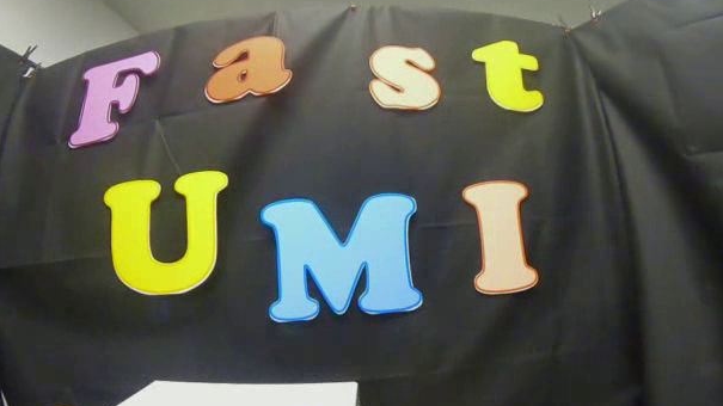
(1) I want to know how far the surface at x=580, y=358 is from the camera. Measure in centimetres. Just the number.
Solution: 76.7
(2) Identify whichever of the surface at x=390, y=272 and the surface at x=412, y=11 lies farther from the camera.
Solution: surface at x=412, y=11
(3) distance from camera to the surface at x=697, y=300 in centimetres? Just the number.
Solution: 55.9
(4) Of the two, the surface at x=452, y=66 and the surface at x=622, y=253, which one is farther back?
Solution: surface at x=452, y=66
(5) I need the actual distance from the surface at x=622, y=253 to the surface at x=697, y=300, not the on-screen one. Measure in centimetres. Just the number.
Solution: 27.3
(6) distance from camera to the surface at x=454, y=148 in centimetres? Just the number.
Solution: 90.9
